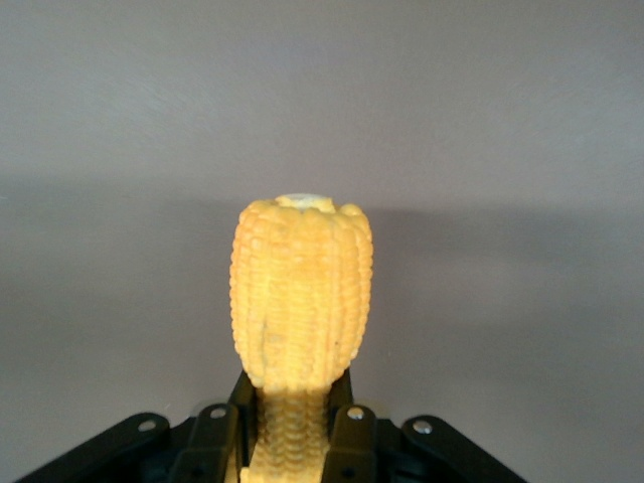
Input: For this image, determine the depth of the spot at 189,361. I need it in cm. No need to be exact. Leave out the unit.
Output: 26
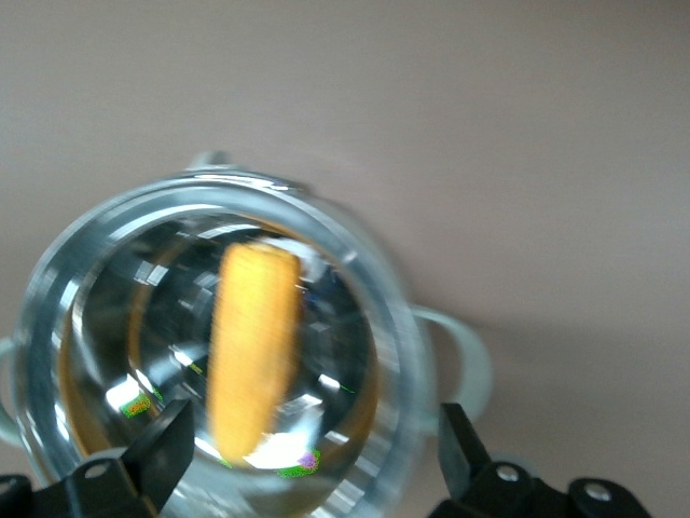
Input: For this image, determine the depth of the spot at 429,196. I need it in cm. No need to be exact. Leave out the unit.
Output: 35
